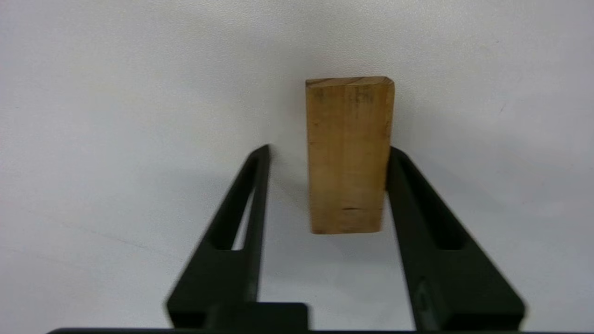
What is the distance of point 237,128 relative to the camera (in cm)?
13.3

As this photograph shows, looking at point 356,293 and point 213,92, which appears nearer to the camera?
point 213,92

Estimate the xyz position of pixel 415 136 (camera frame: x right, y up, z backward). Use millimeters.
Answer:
(54, 14, -138)

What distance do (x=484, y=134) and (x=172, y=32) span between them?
142 mm

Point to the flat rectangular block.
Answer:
(347,153)

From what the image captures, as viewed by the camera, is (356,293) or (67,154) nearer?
(67,154)

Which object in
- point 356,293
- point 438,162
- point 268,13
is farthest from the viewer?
point 356,293

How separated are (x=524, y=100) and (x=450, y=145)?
0.119ft

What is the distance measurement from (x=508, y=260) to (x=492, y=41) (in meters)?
0.12

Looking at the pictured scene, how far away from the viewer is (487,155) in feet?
0.47

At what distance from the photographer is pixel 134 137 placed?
133mm

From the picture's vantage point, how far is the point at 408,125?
0.446ft

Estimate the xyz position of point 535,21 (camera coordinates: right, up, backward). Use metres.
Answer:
(0.096, 0.058, -0.121)

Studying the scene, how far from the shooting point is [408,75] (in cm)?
12.7

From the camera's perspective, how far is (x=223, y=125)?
5.21 inches

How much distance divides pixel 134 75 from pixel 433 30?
0.402 feet

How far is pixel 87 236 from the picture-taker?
153 millimetres

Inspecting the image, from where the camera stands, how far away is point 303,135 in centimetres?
13.5
